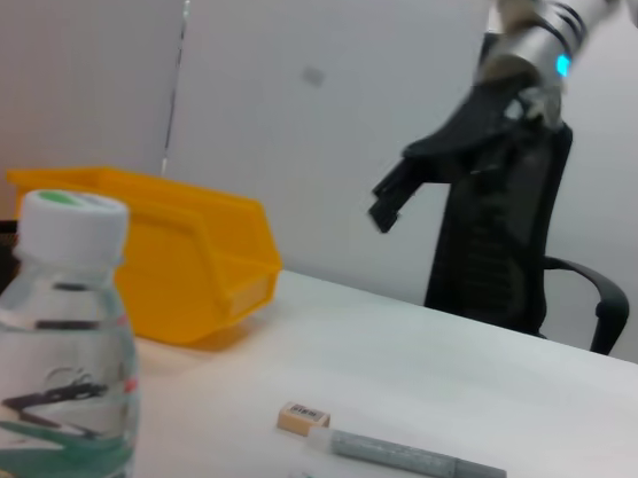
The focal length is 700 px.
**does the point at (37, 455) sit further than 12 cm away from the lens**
Yes

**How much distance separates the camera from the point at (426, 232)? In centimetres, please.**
91.0 cm

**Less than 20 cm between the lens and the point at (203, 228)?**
No

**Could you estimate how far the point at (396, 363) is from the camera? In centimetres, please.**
65.6 cm

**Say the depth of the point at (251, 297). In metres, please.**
0.632 m

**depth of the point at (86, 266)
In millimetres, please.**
214 mm

